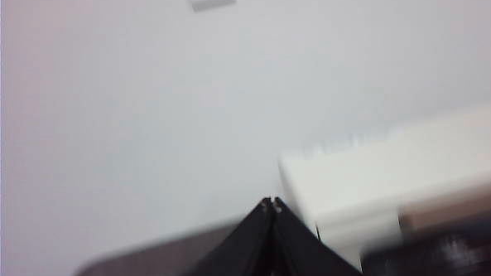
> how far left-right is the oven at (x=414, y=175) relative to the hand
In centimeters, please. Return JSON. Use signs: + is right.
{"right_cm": 14.2}
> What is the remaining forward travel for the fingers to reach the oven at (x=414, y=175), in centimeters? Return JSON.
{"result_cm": 23.4}
